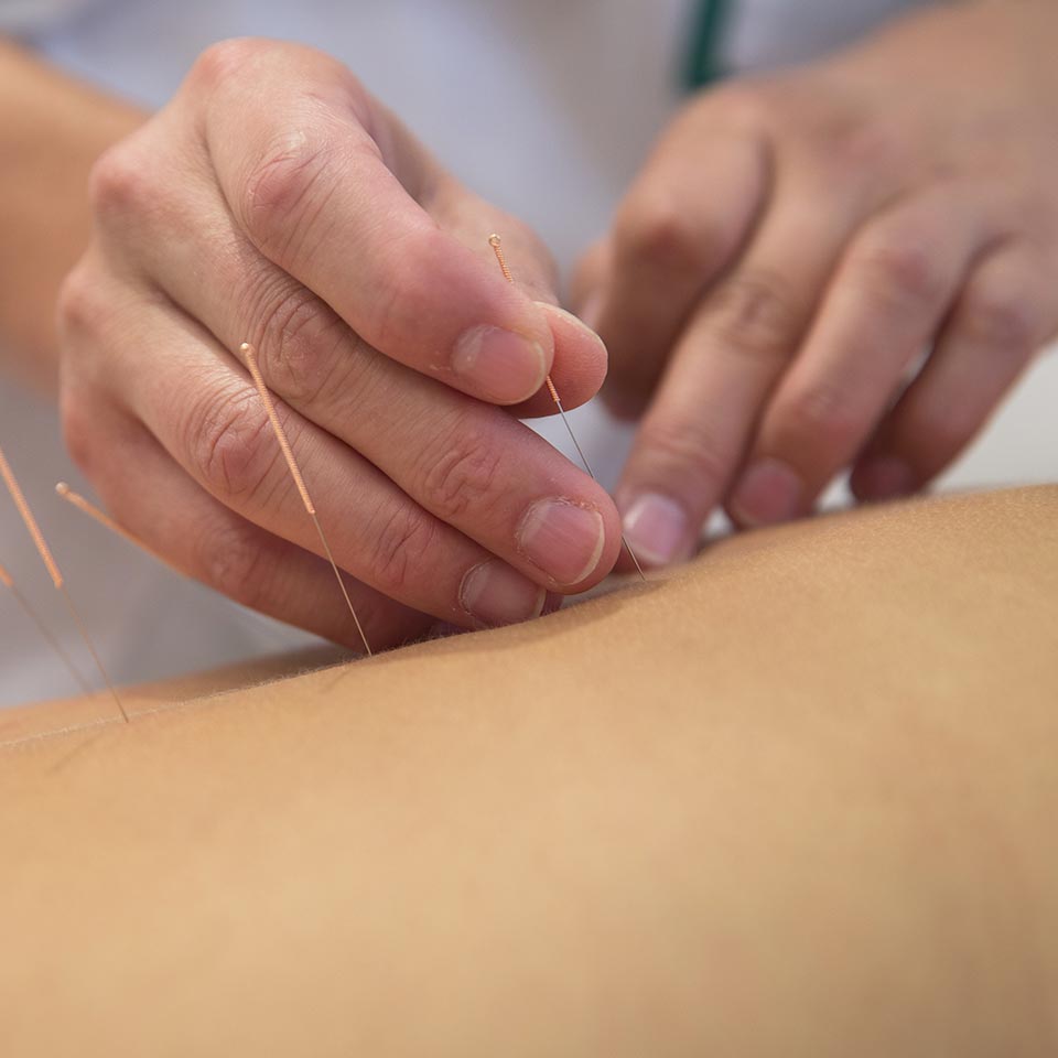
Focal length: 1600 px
**Which has more distance from the camera: the acupuncture needle at (558,403) or the point at (640,760)?**
My answer is the acupuncture needle at (558,403).

**Which has more distance from the camera: the point at (109,205) or the point at (689,439)?**
My answer is the point at (689,439).

**Work out how far the point at (651,766) is from the camera's viewpoint. Measure in mm. Roughly is fine.**
About 178 mm from the camera.

